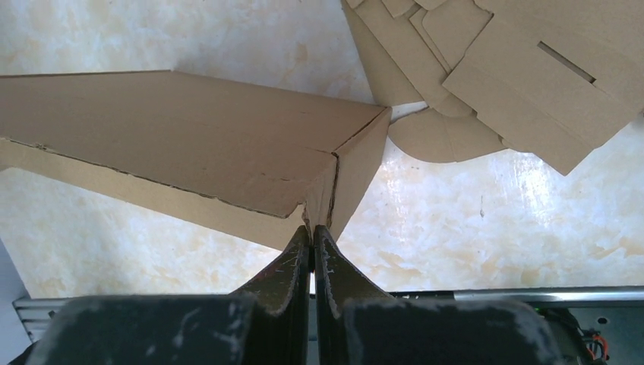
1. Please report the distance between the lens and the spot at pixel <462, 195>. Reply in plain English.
Maybe 32.1 cm.
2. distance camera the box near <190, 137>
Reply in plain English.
About 17.7 cm from the camera.
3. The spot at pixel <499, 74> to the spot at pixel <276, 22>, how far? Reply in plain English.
Close to 21.4 cm.
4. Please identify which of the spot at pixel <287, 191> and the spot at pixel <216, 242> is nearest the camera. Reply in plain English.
I'd say the spot at pixel <287, 191>.
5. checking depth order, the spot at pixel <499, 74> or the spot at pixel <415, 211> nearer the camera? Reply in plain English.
It's the spot at pixel <499, 74>.
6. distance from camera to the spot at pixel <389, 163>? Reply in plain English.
Roughly 33.5 cm from the viewpoint.
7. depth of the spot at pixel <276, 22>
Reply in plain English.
That's 32.9 cm.
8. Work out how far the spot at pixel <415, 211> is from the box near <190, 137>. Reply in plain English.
Around 24.1 cm, point to point.
